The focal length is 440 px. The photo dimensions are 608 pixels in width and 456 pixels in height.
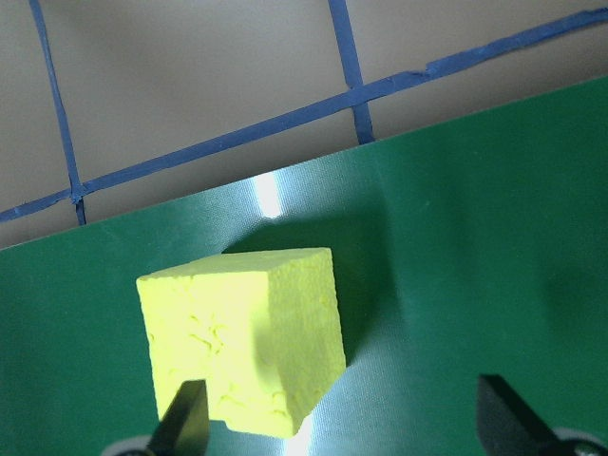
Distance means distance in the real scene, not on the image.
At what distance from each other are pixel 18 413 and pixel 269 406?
0.803 ft

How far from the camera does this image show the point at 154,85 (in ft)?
1.049

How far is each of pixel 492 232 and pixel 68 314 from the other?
0.252m

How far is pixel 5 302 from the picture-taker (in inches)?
11.81

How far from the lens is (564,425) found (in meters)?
0.170

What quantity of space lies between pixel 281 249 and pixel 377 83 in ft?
0.385

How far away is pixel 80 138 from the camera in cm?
35.3

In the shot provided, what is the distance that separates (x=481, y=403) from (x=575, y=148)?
3.88 inches

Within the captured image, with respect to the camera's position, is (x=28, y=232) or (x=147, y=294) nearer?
(x=147, y=294)

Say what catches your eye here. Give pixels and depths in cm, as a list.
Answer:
- block [241, 347]: 16.0 cm

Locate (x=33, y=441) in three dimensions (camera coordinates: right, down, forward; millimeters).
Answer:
(-186, 145, 296)

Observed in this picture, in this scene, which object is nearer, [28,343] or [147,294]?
[147,294]

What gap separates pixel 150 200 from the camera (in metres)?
0.330

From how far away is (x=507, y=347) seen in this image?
179 millimetres

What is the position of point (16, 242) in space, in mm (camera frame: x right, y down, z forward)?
(-262, 14, 394)

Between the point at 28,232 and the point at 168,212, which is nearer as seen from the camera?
the point at 168,212

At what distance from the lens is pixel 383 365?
0.652ft

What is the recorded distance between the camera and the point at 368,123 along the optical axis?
261 mm
